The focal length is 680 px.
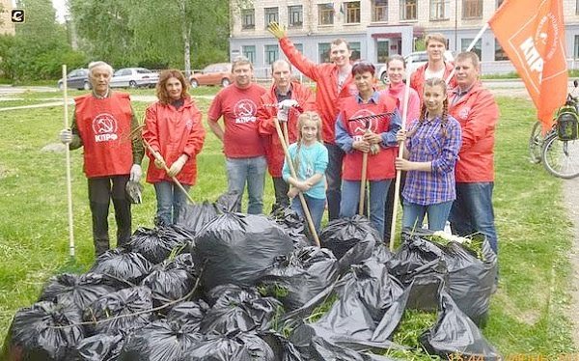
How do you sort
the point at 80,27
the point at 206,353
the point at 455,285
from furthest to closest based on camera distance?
the point at 80,27 → the point at 455,285 → the point at 206,353

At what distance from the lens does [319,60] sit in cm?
4356

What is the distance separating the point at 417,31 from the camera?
40.9 m

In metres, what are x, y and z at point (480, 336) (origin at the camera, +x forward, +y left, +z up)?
(3.28, -0.92, -0.76)

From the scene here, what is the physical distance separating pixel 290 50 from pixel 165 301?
2.72 m

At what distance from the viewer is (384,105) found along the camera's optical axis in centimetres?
478

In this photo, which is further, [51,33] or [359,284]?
[51,33]

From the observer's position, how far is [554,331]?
415cm

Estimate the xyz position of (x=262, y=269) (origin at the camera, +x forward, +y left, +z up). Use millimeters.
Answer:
(3664, 144, -483)

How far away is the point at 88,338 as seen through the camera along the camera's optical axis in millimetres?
3137

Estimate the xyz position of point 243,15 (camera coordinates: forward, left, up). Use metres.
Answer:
(45.06, 3.05, 10.95)

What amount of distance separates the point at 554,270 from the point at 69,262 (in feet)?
12.5

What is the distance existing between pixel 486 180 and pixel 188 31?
97.7ft

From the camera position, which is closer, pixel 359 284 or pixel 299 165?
pixel 359 284

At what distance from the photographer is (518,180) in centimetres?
848

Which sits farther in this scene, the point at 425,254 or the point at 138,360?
the point at 425,254

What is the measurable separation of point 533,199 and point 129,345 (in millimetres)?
5817

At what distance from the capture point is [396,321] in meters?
3.25

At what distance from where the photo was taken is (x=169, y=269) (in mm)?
3807

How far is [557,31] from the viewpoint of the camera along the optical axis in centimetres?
488

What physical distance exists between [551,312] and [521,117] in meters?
10.6

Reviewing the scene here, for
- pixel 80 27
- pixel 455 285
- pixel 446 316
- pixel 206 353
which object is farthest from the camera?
pixel 80 27

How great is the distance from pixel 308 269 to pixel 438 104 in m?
1.51
